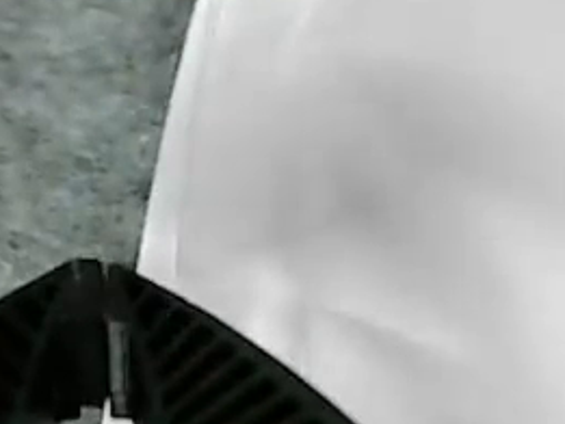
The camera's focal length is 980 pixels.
<question>distance from camera to the spot at [559, 169]? [millimeters] Answer in JSON.</question>
<answer>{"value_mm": 148}</answer>
<question>Report the depth difference of the spot at [546, 265] with respect to the spot at [291, 50]. [millimeters] Answer in JSON.</question>
<answer>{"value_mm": 21}</answer>
<question>Give me the depth of the spot at [215, 180]. [millimeters] Answer in JSON.</question>
<answer>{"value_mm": 142}</answer>
<question>Distance of the spot at [306, 217] from the lens? [millimeters] Answer in JSON.</question>
<answer>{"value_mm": 147}</answer>
<question>What's the distance between the spot at [353, 206] and the spot at [291, 50]? [millimeters] Answer in JSON.</question>
<answer>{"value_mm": 26}</answer>
<question>Check whether the distance from the camera to the spot at [122, 360] is below 64 mm. Answer in JSON.</question>
<answer>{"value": false}</answer>
<question>Can you tell how far the spot at [353, 206] is from the camera? [millimeters] Answer in JSON.</question>
<answer>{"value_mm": 147}</answer>
